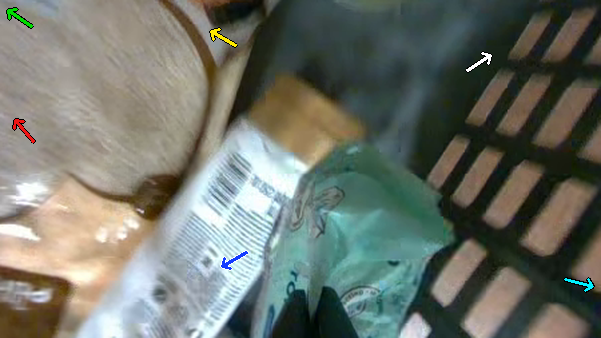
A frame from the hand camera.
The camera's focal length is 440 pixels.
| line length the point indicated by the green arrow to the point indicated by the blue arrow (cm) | 13.3 |
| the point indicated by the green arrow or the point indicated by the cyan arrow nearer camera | point indicated by the cyan arrow |
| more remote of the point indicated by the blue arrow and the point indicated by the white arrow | point indicated by the white arrow |
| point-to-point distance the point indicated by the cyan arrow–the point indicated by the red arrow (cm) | 21.9 |
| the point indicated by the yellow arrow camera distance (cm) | 18.7 |
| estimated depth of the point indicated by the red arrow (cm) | 18.5 |
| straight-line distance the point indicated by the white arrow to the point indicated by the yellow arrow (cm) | 14.0 |
